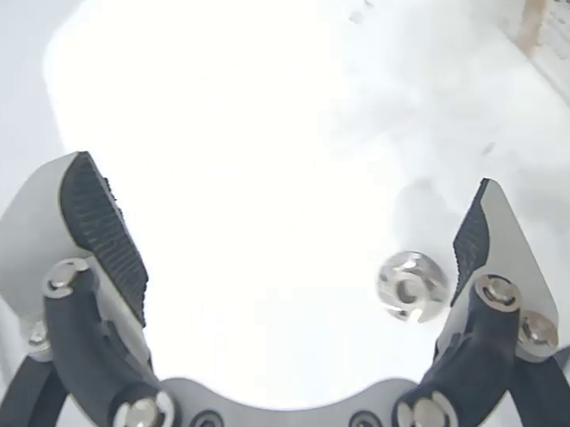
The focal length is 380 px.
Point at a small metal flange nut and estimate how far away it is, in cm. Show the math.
Position in the image: (410, 288)
Edge pixels: (388, 311), (436, 263)
Span in the image = √((436 − 388)² + (311 − 263)²) = 68 px
True span ≈ 5.4 cm
Distance = focal length × true span / span in the image = 380 × 5.4 / 68 = 30.2 cm
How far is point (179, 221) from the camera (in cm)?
41.5
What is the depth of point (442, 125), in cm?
30.9
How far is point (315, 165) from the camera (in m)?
0.35
